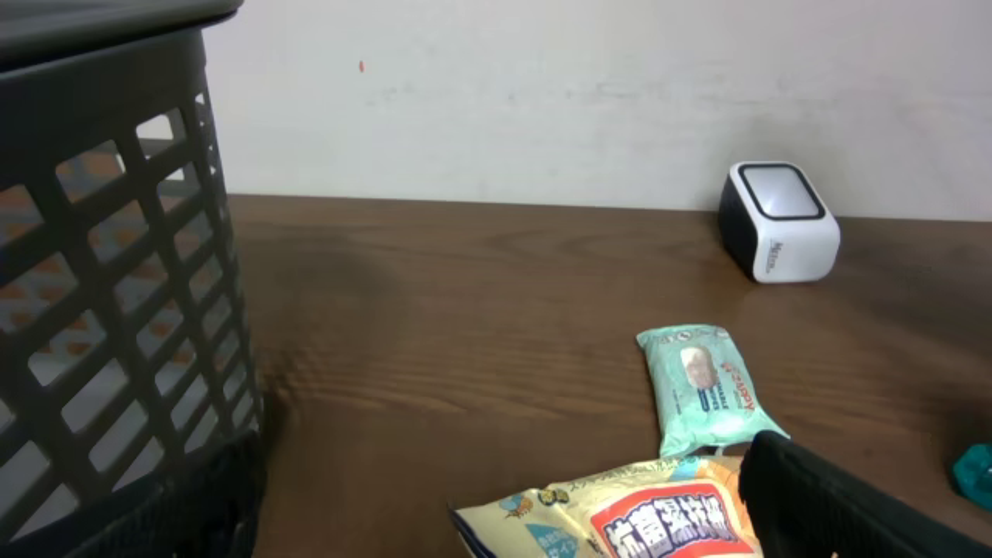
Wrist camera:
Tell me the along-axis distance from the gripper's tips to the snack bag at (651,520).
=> 113 mm.
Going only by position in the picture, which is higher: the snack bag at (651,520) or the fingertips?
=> The fingertips.
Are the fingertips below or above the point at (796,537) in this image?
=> Above.
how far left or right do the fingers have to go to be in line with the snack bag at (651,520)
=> 82 mm to the right.
